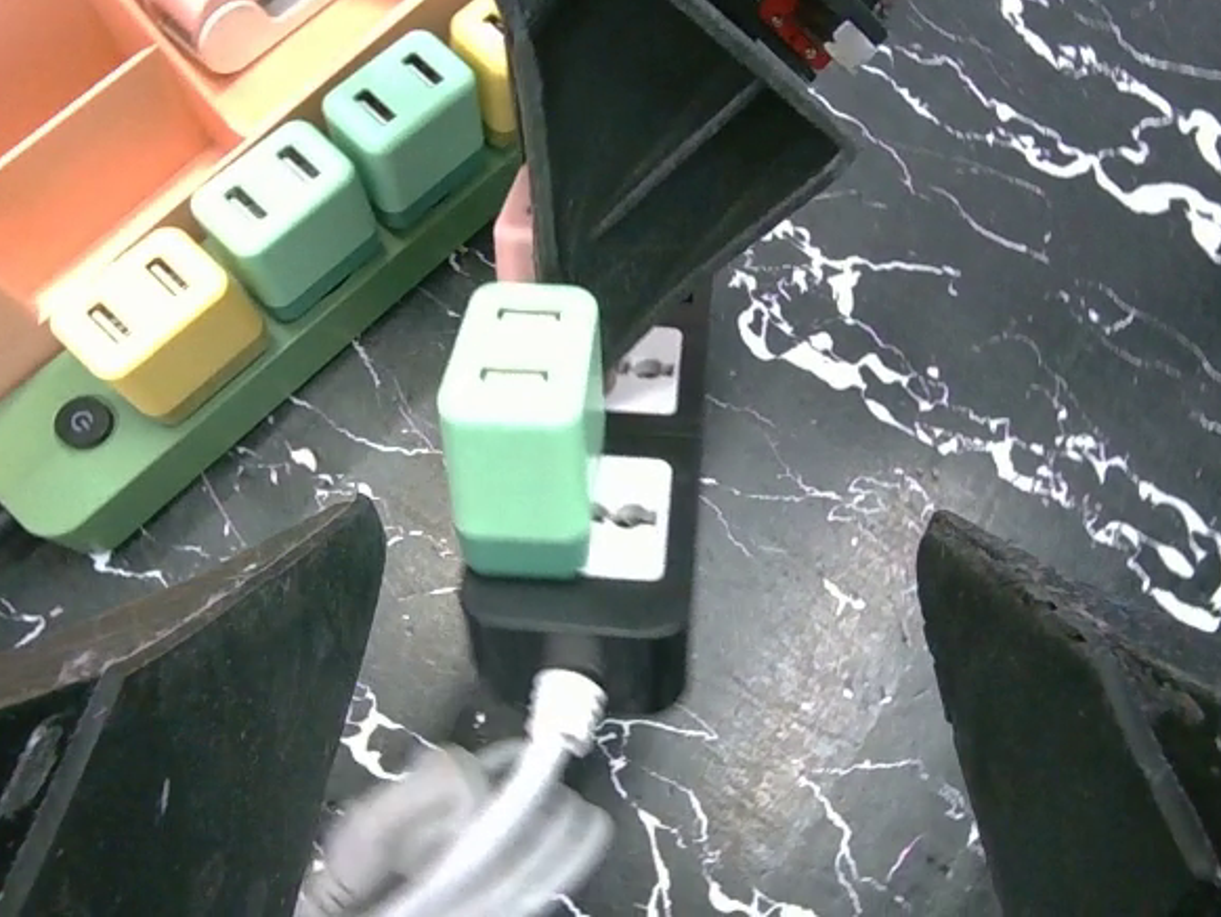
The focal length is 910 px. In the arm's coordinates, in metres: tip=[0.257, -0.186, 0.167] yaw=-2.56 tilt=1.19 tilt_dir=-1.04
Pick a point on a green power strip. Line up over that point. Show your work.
Green power strip: at (55, 456)
Spot straight below the gripper: (620, 565)
Offset right in the picture ≈ -0.155 m
Offset up in the picture ≈ 0.041 m
Picture right, in the arm's axes = (cos(yaw), sin(yaw)) = (cos(-2.56), sin(-2.56)) = (-0.836, -0.549)
Picture up, in the arm's axes = (-sin(yaw), cos(yaw)) = (0.549, -0.836)
Move = offset right × picture right + offset up × picture up = -0.155 × (-0.836, -0.549) + 0.041 × (0.549, -0.836) = (0.152, 0.051) m
Goal = tip + move = (0.257, -0.186) + (0.152, 0.051) = (0.409, -0.135) m
Length of the move = √(0.152² + 0.051²) = 0.160 m
Lined up to begin with (within 0.02 m)? 0.160 ≥ 0.02, so no
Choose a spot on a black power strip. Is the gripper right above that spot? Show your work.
Black power strip: at (592, 624)
Spot straight below the gripper: (620, 565)
Offset right in the picture ≈ -0.005 m
Offset up in the picture ≈ -0.012 m
Picture right, in the arm's axes = (cos(yaw), sin(yaw)) = (cos(-2.56), sin(-2.56)) = (-0.836, -0.549)
Picture up, in the arm's axes = (-sin(yaw), cos(yaw)) = (0.549, -0.836)
Move = offset right × picture right + offset up × picture up = -0.005 × (-0.836, -0.549) + (-0.012) × (0.549, -0.836) = (-0.002, 0.013) m
Goal = tip + move = (0.257, -0.186) + (-0.002, 0.013) = (0.255, -0.173) m
Length of the move = √((-0.002)² + 0.013²) = 0.013 m
Lined up (within 0.02 m)? 0.013 < 0.02, so yes
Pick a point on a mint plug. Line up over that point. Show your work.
Mint plug: at (519, 424)
Spot straight below the gripper: (620, 565)
Offset right in the picture ≈ -0.021 m
Offset up in the picture ≈ 0.019 m
Picture right, in the arm's axes = (cos(yaw), sin(yaw)) = (cos(-2.56), sin(-2.56)) = (-0.836, -0.549)
Picture up, in the arm's axes = (-sin(yaw), cos(yaw)) = (0.549, -0.836)
Move = offset right × picture right + offset up × picture up = -0.021 × (-0.836, -0.549) + 0.019 × (0.549, -0.836) = (0.028, -0.004) m
Goal = tip + move = (0.257, -0.186) + (0.028, -0.004) = (0.285, -0.190) m
Length of the move = √(0.028² + (-0.004)²) = 0.028 m
Lined up to begin with (within 0.02 m)? 0.028 ≥ 0.02, so no
